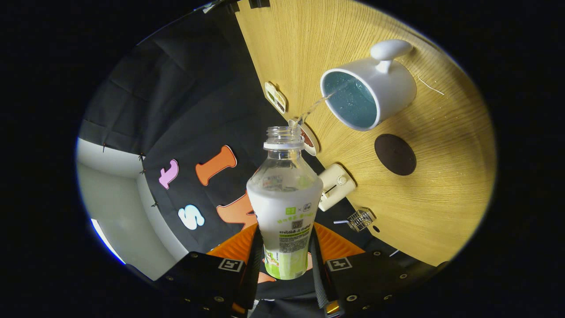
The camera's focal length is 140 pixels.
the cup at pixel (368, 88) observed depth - 10 cm
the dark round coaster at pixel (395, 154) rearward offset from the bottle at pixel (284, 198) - 14 cm
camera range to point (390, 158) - 25 cm
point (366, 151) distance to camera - 33 cm
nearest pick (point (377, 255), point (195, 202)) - point (377, 255)
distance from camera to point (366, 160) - 35 cm
